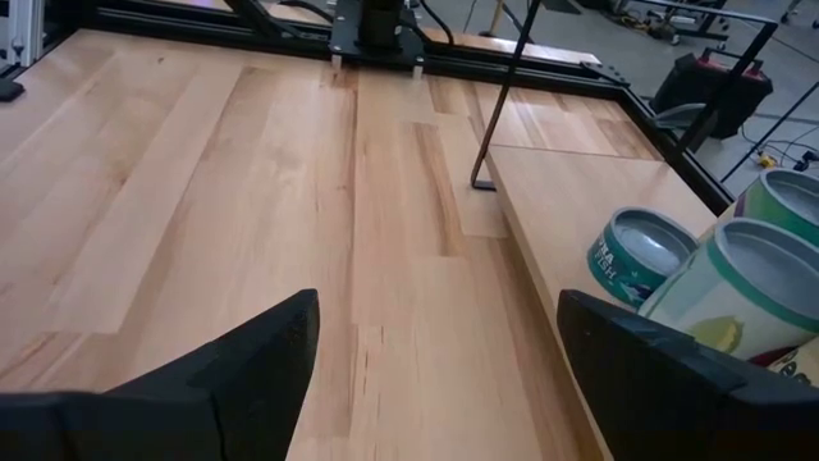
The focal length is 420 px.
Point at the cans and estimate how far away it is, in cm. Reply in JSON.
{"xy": [640, 256], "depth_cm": 25.9}
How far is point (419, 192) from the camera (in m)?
0.39
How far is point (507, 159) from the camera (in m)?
0.37
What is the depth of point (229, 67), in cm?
49.0
